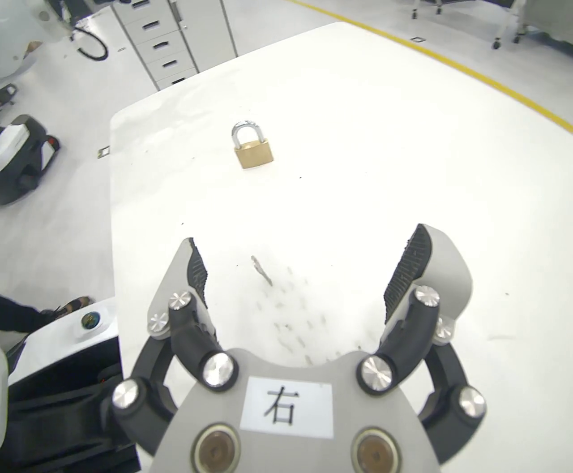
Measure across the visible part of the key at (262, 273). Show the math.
True size ≈ 3.6 cm
Edge pixels: (251, 256), (271, 286)
Size in pixels = √((271 - 251)² + (286 - 256)²) = 36 px
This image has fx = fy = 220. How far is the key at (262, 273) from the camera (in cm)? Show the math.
Depth = focal length × true size / size in pixels = 220 × 3.6 / 36 = 22.0 cm
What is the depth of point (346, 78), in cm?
37.3
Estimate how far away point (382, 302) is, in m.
0.183
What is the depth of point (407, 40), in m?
1.973
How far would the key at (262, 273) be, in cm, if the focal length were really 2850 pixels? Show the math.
Depth = focal length × true size / size in pixels = 2850 × 3.6 / 36 = 285.0 cm
